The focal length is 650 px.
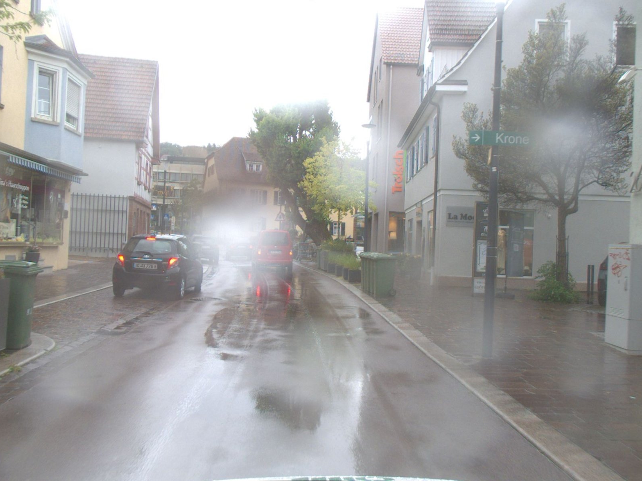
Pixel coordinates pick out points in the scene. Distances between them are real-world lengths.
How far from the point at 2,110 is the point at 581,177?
608 inches

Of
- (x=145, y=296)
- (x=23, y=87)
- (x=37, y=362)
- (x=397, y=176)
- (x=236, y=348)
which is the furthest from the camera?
(x=397, y=176)

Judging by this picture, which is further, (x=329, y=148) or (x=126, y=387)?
(x=329, y=148)

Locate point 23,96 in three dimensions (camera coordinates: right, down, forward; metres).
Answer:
(-8.39, -3.87, 18.13)

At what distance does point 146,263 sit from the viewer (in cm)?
1526

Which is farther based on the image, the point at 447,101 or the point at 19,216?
the point at 447,101

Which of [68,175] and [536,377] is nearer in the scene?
[536,377]

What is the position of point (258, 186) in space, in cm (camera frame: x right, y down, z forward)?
(-736, -607, 7632)

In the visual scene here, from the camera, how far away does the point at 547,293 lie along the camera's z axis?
18.2 meters

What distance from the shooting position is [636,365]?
8.01 m

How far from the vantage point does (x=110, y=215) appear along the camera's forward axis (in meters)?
32.7

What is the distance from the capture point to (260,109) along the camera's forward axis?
130 feet

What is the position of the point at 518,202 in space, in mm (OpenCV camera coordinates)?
(5570, -1023, 18345)

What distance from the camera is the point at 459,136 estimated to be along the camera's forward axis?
21.4 meters

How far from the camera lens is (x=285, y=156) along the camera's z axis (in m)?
37.7

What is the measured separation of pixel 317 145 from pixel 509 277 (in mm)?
18105

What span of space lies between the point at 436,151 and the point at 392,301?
24.6ft

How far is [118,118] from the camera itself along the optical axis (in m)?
33.9

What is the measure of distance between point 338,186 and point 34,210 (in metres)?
13.4

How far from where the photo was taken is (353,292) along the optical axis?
62.2 ft

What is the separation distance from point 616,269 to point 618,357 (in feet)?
4.68

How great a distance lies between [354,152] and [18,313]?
76.2 ft

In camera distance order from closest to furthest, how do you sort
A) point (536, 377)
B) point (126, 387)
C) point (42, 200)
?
point (126, 387) → point (536, 377) → point (42, 200)
